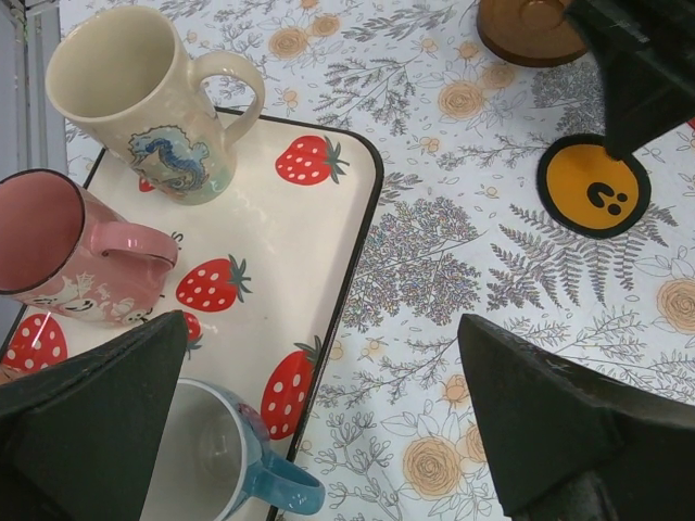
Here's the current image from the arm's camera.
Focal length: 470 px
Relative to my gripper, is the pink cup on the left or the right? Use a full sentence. With respect to the fingers, the pink cup is located on the left.
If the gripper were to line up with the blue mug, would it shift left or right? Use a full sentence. Compared with the jaws, the blue mug is off to the left.
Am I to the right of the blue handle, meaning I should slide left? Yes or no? Yes
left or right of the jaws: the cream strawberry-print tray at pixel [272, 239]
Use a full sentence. The cream strawberry-print tray lies to the gripper's left.
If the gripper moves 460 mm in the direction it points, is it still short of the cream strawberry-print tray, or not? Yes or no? No
